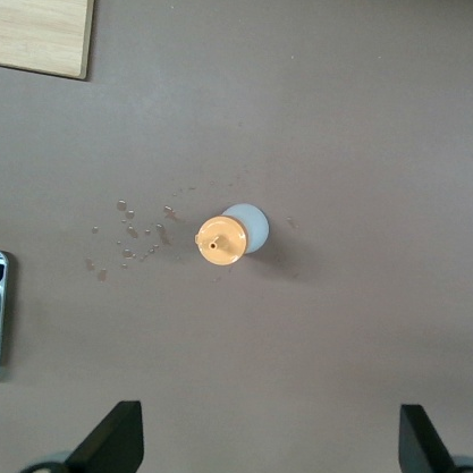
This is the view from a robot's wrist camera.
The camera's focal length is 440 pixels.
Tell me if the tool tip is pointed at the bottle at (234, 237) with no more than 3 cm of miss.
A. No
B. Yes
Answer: A
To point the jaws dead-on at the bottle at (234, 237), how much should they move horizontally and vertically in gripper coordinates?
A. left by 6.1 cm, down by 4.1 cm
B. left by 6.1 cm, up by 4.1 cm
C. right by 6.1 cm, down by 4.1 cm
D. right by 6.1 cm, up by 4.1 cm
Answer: B
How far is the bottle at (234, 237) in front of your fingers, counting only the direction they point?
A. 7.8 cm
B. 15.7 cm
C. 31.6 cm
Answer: C
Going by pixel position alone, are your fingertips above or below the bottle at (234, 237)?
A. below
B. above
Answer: A
